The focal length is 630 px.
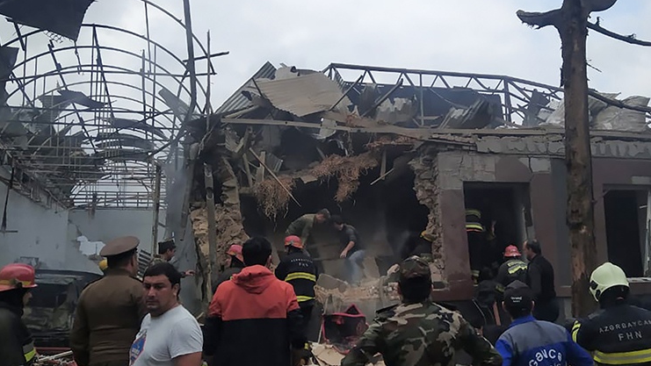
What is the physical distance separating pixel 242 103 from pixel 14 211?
941 centimetres

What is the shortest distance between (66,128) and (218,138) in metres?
5.10

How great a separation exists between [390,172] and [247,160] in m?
2.45

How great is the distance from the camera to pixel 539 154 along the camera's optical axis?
10.6 m

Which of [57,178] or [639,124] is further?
[57,178]

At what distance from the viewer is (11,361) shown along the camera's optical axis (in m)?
4.13

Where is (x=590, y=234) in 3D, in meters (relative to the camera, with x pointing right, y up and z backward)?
(2.68, -0.52, -6.25)

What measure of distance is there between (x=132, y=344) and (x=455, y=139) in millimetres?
7281

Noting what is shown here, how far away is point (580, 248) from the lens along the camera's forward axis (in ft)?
20.6

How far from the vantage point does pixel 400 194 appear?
42.1 ft

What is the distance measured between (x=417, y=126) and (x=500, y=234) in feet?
8.46

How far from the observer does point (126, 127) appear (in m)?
12.3

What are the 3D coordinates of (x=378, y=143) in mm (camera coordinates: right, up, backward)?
(900, 673, -10688)

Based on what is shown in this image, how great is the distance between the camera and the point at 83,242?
1231 inches

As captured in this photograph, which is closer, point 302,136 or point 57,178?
point 302,136

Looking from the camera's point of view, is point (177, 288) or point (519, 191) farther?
point (519, 191)

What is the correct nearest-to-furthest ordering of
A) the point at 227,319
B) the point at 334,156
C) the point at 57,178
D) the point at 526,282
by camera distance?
1. the point at 227,319
2. the point at 526,282
3. the point at 334,156
4. the point at 57,178

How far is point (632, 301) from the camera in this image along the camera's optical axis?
629cm

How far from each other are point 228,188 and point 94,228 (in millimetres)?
23821

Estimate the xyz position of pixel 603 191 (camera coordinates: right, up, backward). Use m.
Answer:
(5.01, -0.16, -11.11)

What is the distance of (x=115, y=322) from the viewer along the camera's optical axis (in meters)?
4.18

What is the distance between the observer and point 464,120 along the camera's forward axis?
11251mm

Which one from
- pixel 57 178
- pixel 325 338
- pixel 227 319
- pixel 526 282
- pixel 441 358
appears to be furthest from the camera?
pixel 57 178
